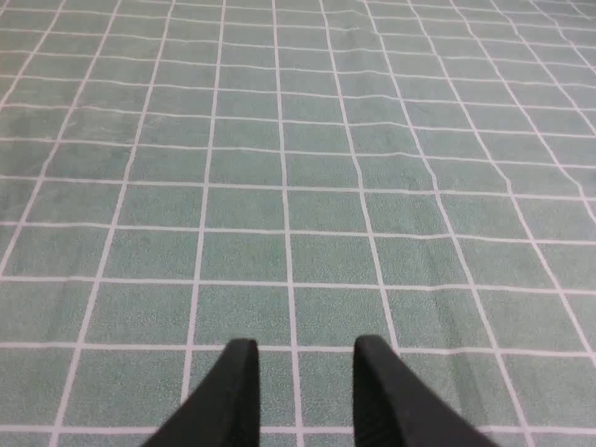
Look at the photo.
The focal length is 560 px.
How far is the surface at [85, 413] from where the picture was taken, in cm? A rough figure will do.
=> Approximately 21cm.
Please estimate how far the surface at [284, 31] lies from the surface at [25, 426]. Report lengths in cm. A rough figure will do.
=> Approximately 37cm.
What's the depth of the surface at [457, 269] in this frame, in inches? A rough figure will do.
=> Approximately 11in.
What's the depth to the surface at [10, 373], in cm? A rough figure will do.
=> Approximately 21cm.
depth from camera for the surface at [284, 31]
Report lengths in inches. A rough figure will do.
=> Approximately 18in.
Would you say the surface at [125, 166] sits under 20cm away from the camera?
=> No.
